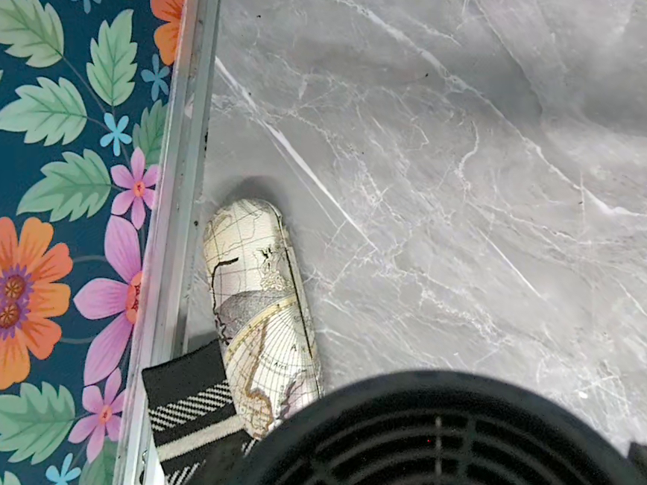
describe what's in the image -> A rounded case with a map print lies on a grey marble-look surface, next to a black and white woven item and a dark blue floral panel with a metal edge, with a round black slatted part at the bottom of the frame.
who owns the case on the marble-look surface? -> can't tell from the photo
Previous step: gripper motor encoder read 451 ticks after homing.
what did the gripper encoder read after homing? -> 451 ticks
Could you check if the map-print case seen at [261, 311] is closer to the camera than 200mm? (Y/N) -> N
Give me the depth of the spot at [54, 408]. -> 431mm
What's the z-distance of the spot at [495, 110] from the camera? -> 358mm
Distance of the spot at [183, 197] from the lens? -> 464mm
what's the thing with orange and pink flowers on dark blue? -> a floral-patterned panel or mat
